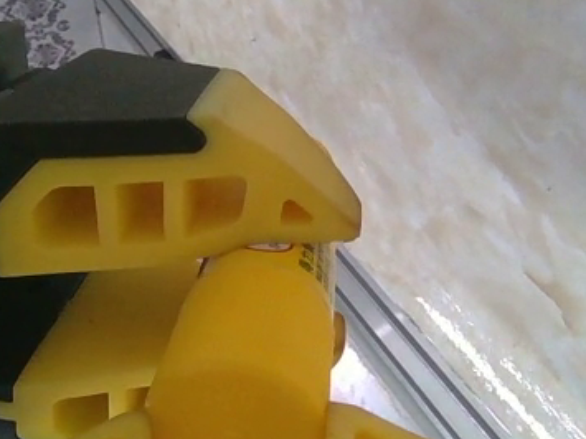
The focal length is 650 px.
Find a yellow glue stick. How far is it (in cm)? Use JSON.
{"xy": [240, 391], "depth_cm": 8.3}
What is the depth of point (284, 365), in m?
0.08
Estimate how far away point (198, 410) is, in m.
0.08
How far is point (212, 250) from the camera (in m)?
0.11
